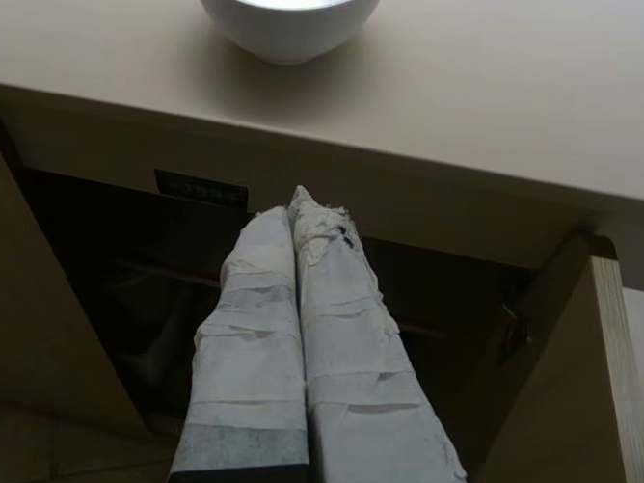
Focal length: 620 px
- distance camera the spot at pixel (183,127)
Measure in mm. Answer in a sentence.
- The depth is 365 millimeters.
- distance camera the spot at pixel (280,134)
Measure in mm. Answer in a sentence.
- The depth is 356 millimeters.
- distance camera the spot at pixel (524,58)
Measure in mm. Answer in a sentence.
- The depth is 407 millimeters.
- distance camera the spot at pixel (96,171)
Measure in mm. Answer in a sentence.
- The depth is 441 millimeters.
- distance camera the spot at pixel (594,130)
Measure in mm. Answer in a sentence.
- The depth is 379 millimeters.
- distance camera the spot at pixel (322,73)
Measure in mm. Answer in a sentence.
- The depth is 383 millimeters.
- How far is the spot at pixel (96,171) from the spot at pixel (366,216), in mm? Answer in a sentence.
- My estimate is 197 millimeters.
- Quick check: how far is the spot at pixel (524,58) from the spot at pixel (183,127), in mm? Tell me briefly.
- About 215 millimeters.
